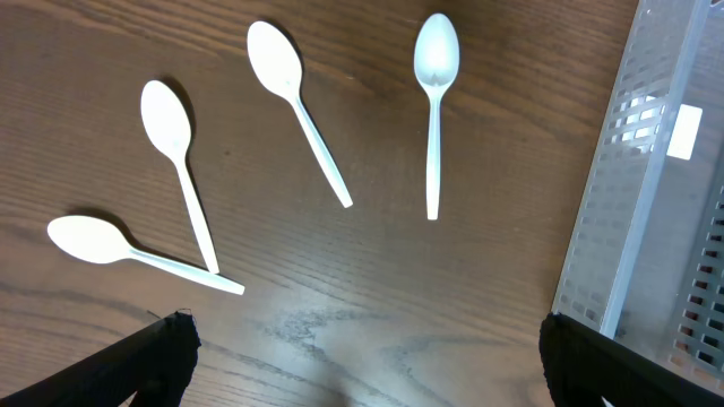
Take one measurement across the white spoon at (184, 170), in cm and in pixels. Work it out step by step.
Actual span ≈ 15.4 cm
Endpoints: (151, 82), (215, 254)
Span in pixels = √((215 - 151)² + (254 - 82)²) = 184 px
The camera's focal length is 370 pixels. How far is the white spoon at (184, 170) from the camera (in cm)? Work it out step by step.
Distance = focal length · actual span / span in pixels = 370 · 15.4 / 184 = 31.0 cm
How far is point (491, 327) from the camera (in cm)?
32.0
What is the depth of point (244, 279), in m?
0.320
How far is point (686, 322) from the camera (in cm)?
30.5
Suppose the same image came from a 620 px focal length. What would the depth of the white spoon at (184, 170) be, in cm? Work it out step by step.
Distance = focal length · actual span / span in pixels = 620 · 15.4 / 184 = 51.9 cm
